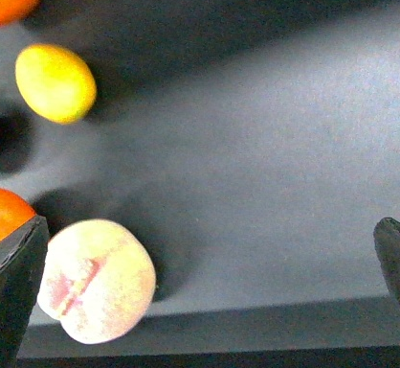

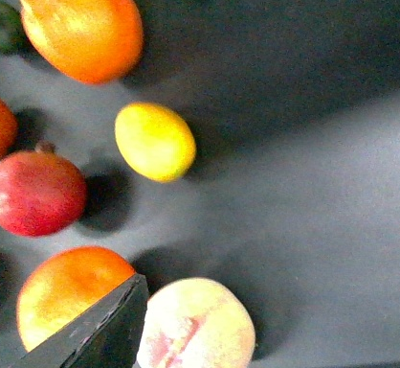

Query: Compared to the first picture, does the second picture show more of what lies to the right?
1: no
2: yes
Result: 1: no
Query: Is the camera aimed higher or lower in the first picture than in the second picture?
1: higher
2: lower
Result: 2: lower
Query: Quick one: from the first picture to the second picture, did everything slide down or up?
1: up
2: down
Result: 2: down
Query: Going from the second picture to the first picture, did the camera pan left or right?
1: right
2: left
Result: 1: right
